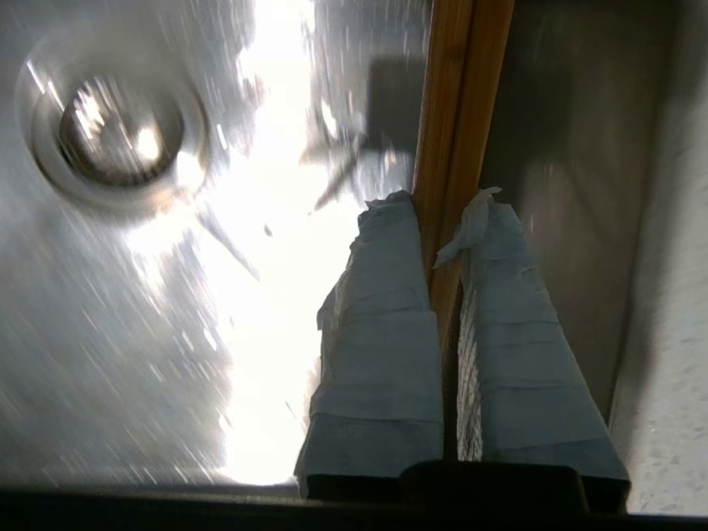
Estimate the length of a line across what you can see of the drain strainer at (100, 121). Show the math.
True size ≈ 12.1 cm
Opposite edges: (27, 130), (202, 111)
Size in the image = √((202 − 27)² + (130 − 111)²) = 176 px
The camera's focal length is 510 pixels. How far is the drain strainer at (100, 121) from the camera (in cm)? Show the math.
Distance = focal length × true size ÷ size in the image = 510 × 12.1 ÷ 176 = 35.1 cm
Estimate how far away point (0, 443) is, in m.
0.37
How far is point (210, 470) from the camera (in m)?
0.38
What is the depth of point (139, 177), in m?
0.36
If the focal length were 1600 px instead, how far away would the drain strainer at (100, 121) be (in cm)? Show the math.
Distance = focal length × true size ÷ size in the image = 1600 × 12.1 ÷ 176 = 110.0 cm
